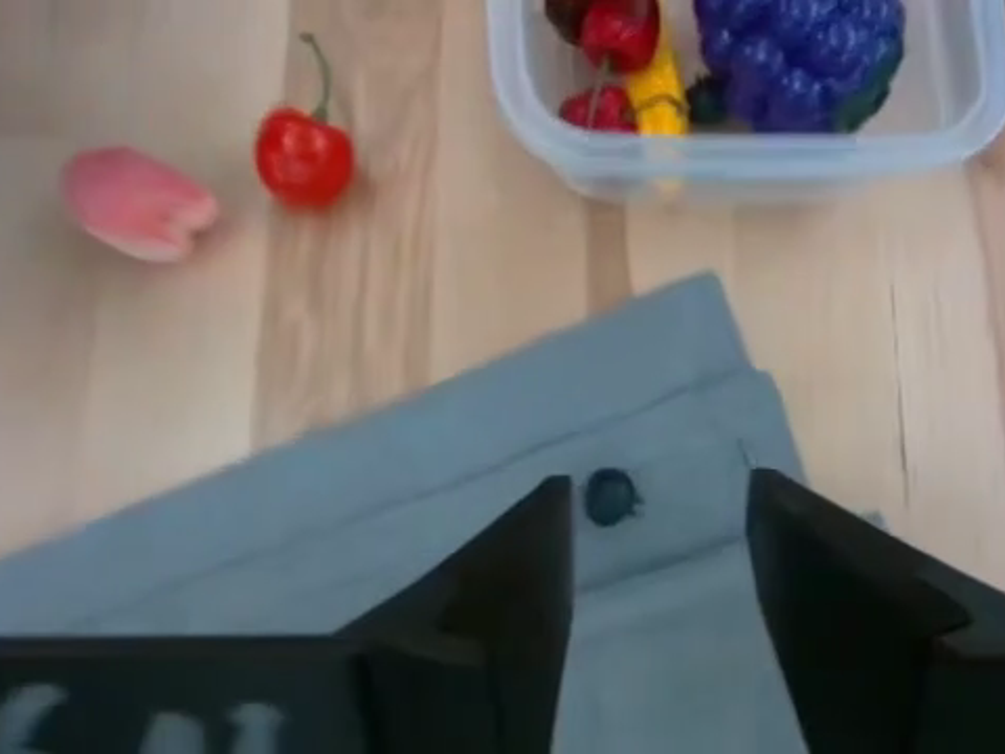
which way does the red cherry move in the image to get to the small dark berry, up or down? -> down
Is the small dark berry too wide for the robot's fingers, which open to 3 cm? Reply YES or NO. -> NO
which way should the red cherry move sideways to be horizontally centered in the image? one word please. -> right
If you use the red cherry as a reference, is the small dark berry on the left or the right in the photo? -> right
